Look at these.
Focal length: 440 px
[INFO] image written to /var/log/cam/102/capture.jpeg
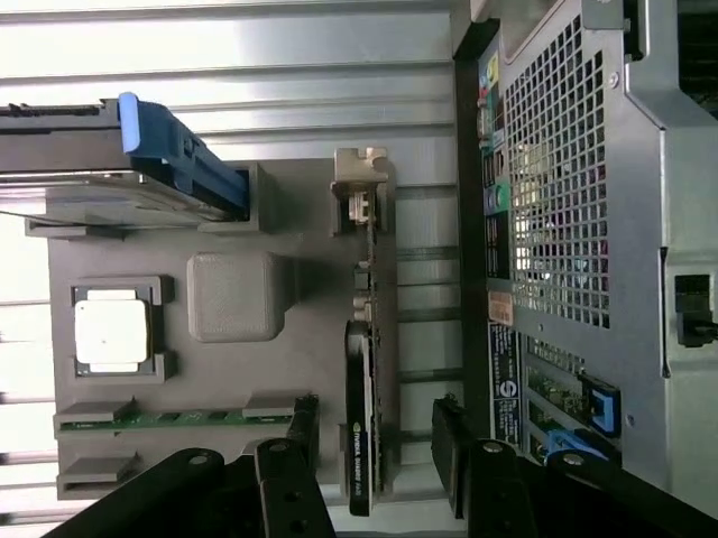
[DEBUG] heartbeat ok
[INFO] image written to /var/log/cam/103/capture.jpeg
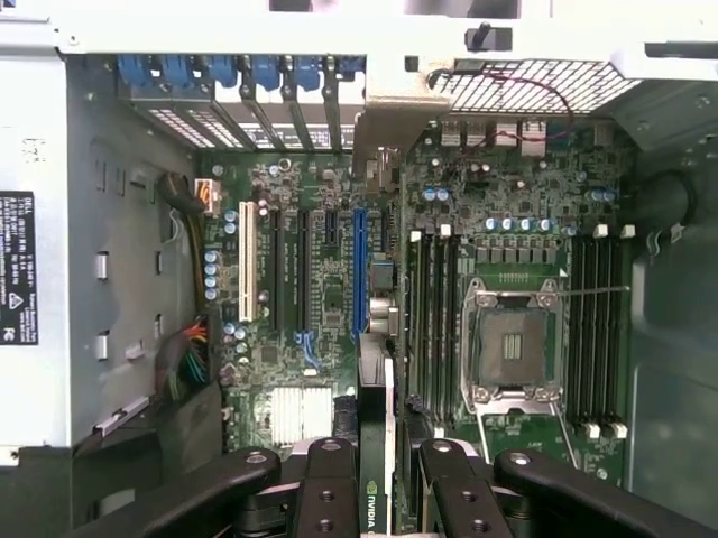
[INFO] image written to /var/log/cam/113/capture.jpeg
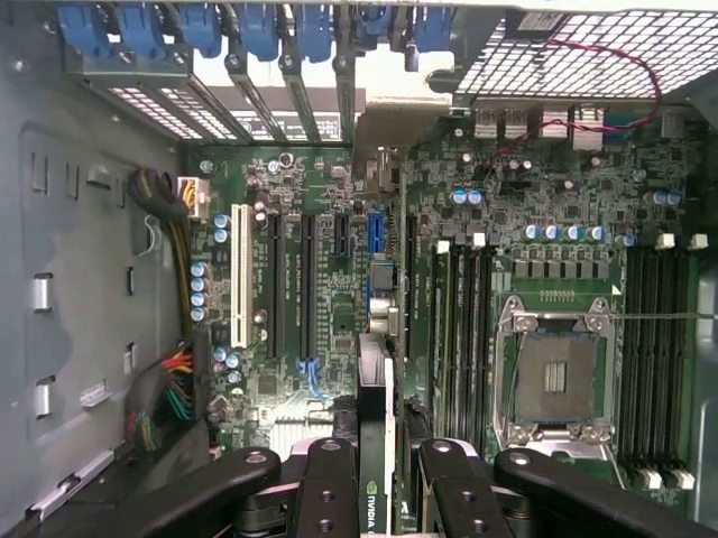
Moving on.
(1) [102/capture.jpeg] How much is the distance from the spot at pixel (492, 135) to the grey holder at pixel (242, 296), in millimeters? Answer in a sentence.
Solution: I'd say 175mm.
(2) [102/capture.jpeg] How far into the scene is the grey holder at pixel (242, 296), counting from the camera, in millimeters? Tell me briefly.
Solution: About 139mm from the camera.
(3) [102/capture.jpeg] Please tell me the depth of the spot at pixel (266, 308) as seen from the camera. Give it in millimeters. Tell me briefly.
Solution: Maybe 139mm.
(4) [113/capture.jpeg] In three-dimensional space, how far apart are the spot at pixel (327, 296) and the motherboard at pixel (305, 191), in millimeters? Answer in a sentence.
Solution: My estimate is 67mm.
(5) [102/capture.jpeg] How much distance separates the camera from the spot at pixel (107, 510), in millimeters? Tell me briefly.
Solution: Somewhere near 80mm.
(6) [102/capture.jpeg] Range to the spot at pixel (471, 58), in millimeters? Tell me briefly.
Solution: Roughly 262mm.
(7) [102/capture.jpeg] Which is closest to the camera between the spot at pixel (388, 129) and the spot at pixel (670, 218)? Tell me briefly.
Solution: Looks like the spot at pixel (670, 218).
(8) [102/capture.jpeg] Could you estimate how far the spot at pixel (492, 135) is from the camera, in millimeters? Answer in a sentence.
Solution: The spot at pixel (492, 135) sits about 244mm away.
